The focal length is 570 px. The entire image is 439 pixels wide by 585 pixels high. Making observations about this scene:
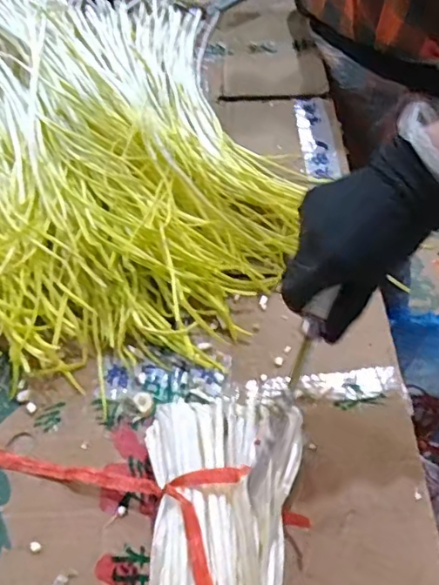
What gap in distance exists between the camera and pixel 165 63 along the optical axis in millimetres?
744

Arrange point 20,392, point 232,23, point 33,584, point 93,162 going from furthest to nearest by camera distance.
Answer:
point 232,23, point 93,162, point 20,392, point 33,584

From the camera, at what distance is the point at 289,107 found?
719 millimetres

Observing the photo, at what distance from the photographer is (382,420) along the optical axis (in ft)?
1.520

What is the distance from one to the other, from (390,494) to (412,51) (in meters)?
0.547

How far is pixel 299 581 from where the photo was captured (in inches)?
15.76

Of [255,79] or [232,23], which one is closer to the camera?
[255,79]

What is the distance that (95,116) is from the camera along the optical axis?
1.934 feet

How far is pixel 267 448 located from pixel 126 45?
1.855ft

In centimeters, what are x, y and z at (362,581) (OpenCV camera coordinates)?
(9.9, 19.9, 39.9)

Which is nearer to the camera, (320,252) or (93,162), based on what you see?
(320,252)

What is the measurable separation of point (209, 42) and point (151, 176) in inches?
14.88

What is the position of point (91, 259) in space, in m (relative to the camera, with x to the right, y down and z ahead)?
(-0.112, -0.030, 0.508)

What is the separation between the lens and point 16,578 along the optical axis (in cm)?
40.4

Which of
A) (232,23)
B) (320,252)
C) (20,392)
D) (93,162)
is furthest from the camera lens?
(232,23)

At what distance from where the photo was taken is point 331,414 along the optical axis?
470mm

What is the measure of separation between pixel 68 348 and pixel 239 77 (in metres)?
0.455

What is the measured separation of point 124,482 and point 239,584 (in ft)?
0.389

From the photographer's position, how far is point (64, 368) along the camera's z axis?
495 millimetres

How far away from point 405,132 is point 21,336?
13.50 inches

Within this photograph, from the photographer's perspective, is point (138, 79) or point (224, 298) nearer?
point (224, 298)

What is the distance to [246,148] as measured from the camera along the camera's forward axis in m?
0.668

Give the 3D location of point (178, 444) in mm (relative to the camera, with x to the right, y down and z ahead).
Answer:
(-27, 102, 393)
